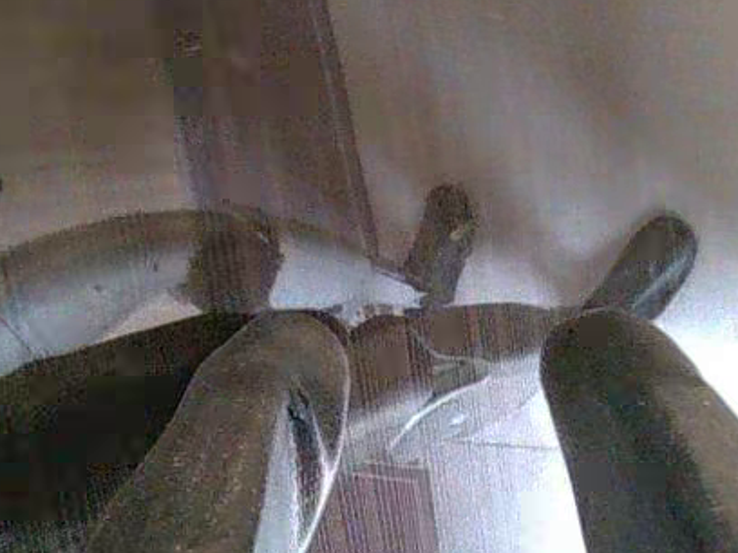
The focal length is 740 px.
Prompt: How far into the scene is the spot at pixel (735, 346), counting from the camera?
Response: 67.4 cm

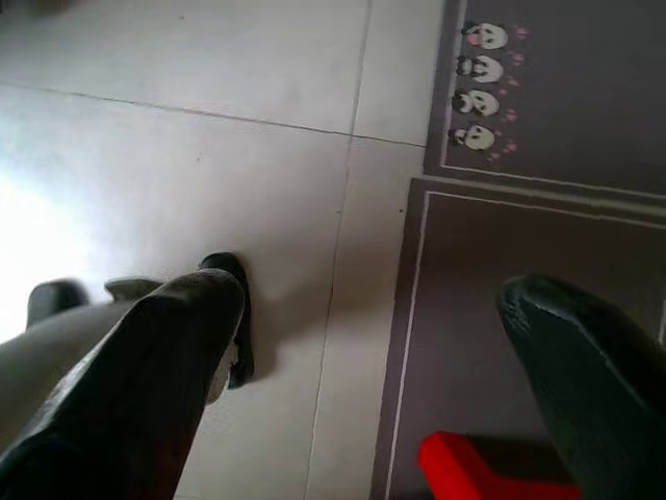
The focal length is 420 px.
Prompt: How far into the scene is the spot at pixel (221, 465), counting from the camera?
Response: 65.7 cm

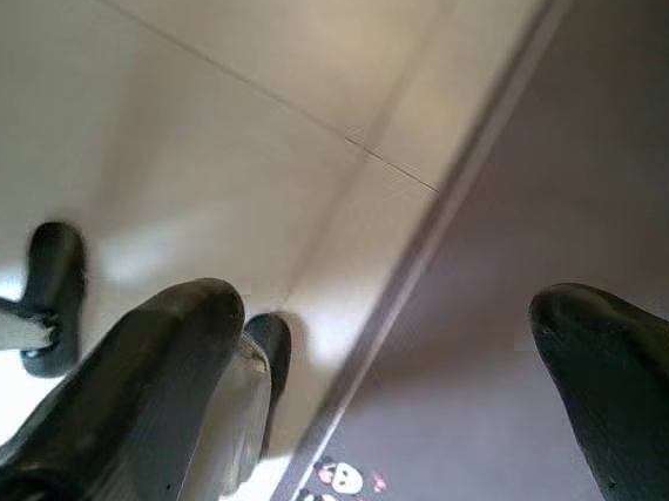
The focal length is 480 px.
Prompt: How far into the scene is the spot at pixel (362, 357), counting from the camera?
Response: 62.1 cm

